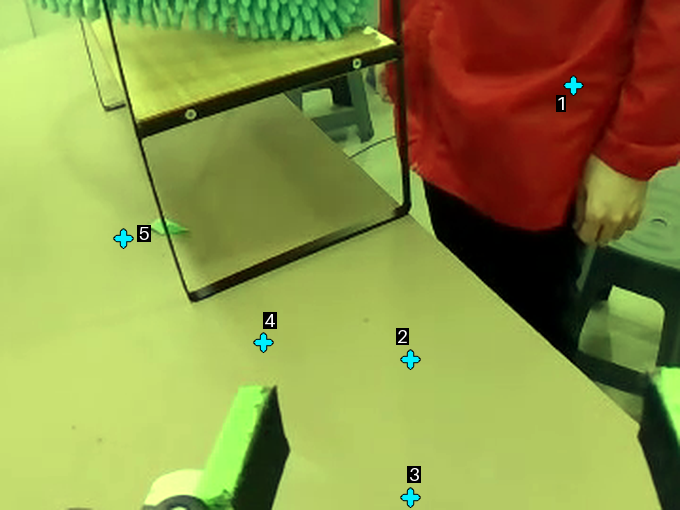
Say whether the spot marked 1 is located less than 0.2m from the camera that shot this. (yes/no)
No.

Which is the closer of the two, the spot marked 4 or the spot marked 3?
The spot marked 3.

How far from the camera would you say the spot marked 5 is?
0.615m.

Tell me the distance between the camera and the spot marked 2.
0.472m.

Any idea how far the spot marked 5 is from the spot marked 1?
0.442m.

